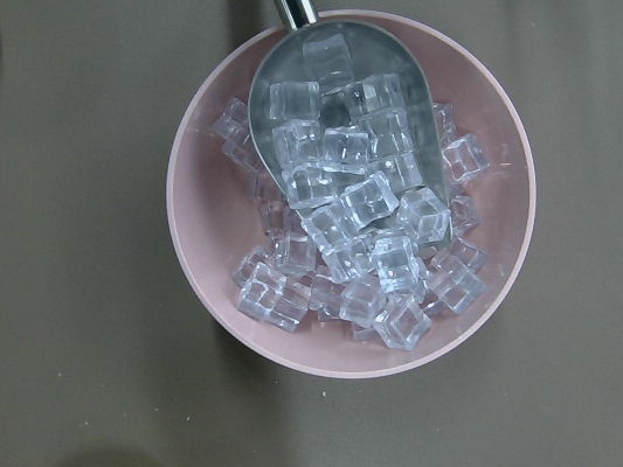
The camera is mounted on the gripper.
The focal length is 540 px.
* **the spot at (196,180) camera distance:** 322 mm.
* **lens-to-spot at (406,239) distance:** 302 mm.
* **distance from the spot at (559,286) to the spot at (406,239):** 152 mm.
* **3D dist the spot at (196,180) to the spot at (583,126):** 274 mm.
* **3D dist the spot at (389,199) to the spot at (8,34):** 310 mm.
